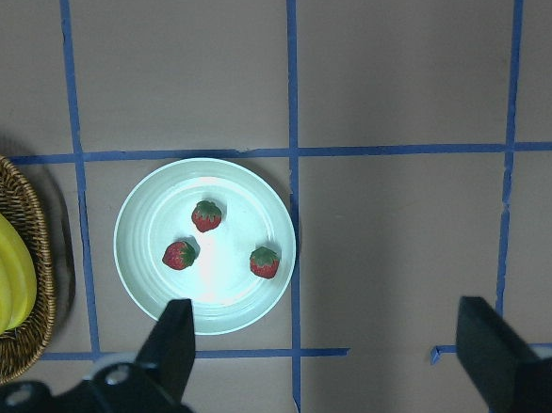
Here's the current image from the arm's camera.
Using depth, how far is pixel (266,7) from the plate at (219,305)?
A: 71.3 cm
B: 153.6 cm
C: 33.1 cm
C
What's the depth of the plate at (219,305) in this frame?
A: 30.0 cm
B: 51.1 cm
B
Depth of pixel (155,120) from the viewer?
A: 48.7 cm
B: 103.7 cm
A
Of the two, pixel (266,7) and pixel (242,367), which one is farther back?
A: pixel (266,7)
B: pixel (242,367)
B
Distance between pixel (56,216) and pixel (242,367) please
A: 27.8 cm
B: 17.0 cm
A
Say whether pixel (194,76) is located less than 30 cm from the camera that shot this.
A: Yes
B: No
B
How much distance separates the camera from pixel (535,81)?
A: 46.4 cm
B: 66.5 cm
A
